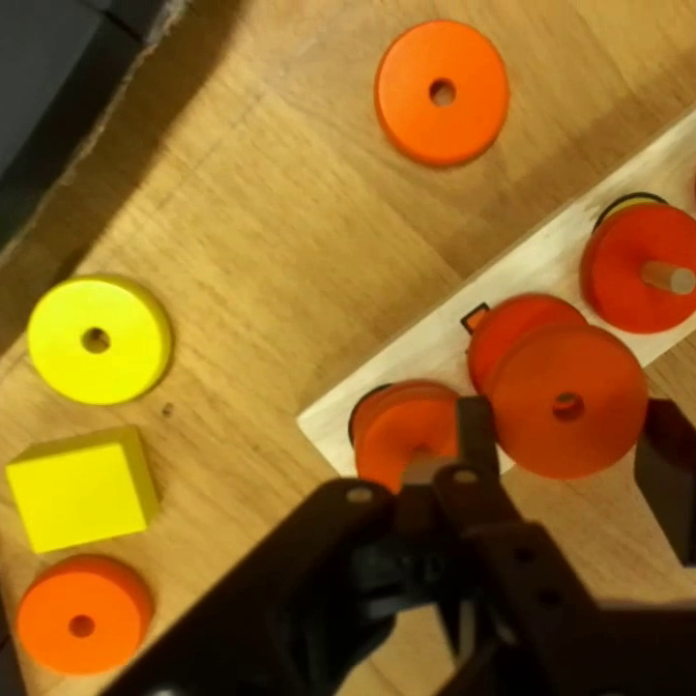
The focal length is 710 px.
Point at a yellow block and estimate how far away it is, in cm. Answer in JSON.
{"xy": [77, 477], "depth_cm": 20.0}
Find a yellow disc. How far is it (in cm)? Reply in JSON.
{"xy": [100, 330], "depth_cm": 20.3}
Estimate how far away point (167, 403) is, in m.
0.213
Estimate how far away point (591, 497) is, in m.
0.235
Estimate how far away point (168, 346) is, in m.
0.204
